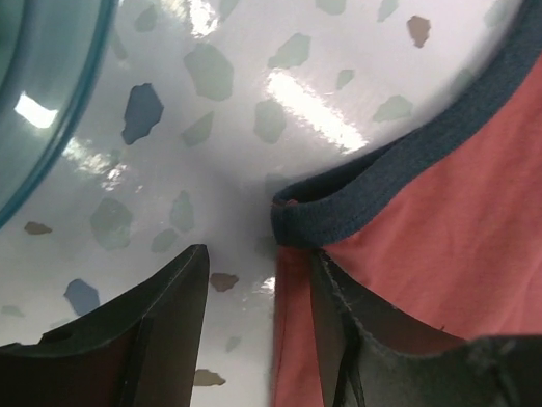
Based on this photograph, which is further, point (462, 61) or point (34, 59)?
point (462, 61)

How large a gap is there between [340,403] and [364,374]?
0.95 inches

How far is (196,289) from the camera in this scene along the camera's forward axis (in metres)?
0.13

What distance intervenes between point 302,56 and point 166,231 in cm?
8.0

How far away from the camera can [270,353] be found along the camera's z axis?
171mm

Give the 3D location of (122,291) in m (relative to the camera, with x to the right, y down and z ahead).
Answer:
(-0.057, 0.033, 0.156)

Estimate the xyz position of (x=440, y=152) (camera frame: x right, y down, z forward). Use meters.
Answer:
(0.065, -0.020, 0.152)

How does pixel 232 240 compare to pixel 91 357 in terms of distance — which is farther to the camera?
pixel 232 240

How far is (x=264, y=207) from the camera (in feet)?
0.51

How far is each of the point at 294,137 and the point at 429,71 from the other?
5.6 cm

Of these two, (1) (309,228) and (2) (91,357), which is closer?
(2) (91,357)

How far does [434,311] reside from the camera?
17.2 centimetres

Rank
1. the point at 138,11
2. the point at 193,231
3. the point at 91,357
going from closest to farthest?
the point at 91,357 < the point at 138,11 < the point at 193,231

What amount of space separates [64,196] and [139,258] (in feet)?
0.11

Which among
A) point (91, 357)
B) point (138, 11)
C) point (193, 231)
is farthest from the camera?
point (193, 231)

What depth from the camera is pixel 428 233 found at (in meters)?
0.16

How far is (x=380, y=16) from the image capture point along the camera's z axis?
0.460 ft

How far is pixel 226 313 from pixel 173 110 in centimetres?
8.1

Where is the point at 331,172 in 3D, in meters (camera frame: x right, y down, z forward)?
(0.023, -0.012, 0.153)

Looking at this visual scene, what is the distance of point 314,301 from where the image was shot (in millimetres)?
129

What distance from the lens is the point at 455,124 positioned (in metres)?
0.15

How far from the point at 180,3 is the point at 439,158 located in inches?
4.29

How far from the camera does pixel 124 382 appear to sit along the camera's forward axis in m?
0.07
